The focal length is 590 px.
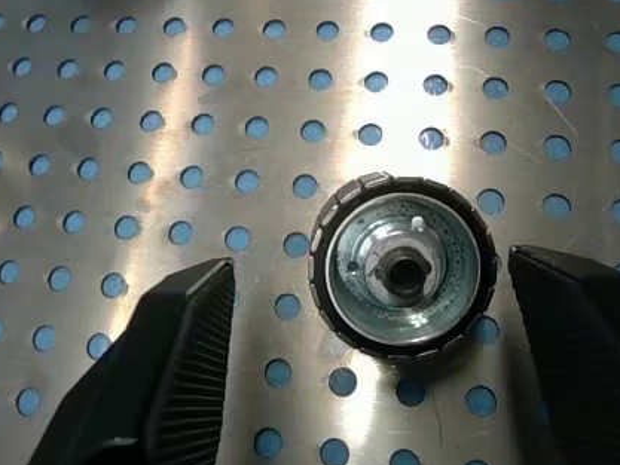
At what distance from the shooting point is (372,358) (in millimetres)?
127

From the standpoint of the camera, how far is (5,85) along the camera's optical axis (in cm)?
16.0

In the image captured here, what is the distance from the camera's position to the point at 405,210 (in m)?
0.12

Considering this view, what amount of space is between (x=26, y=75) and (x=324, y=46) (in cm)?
8.4

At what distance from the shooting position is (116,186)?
0.483 ft

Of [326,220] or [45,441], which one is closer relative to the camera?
[45,441]

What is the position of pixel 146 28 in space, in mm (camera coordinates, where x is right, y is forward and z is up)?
(-45, 156, 56)

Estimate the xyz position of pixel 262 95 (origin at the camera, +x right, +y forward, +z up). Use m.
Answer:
(-0.012, 0.146, 0.034)

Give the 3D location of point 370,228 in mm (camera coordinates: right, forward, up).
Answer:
(12, 116, 1)

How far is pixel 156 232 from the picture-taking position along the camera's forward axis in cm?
14.3

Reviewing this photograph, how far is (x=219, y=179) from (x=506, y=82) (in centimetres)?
7.3

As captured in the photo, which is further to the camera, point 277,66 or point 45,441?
point 277,66

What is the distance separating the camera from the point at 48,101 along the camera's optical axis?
0.513ft

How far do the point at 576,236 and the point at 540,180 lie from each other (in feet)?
0.05

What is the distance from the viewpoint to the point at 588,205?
5.05 inches

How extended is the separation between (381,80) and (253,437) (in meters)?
0.09

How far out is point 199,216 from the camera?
0.465ft

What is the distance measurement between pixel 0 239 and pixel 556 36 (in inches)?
5.86

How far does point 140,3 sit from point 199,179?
0.06 metres

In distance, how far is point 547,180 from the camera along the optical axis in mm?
131

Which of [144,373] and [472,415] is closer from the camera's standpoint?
[144,373]
